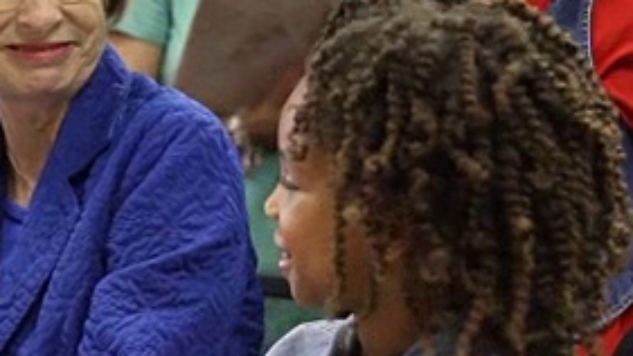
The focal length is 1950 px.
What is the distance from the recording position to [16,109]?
71.8 inches

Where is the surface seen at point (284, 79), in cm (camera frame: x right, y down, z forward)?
(-4, -11, 217)

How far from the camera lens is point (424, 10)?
1294mm

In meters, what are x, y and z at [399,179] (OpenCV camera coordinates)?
(0.05, 0.00, 1.24)

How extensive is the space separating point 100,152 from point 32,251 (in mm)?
109

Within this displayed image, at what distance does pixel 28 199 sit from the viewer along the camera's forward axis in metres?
1.82

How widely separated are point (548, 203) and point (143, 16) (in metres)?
1.25

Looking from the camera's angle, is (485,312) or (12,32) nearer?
(485,312)

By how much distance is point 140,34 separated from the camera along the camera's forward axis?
242 centimetres

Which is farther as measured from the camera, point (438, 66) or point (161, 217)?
point (161, 217)

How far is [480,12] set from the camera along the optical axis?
4.19 feet

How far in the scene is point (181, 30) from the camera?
7.90 ft

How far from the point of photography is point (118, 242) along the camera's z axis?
1693 mm

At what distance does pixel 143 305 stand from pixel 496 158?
1.63 ft

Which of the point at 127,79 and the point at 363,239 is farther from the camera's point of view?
the point at 127,79

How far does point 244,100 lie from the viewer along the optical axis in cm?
220

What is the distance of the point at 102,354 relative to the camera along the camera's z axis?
1.61 meters

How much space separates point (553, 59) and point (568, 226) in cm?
11

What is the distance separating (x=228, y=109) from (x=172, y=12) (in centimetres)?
27

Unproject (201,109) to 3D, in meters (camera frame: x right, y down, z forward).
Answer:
(-0.11, -0.06, 1.79)

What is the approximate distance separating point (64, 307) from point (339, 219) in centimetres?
48
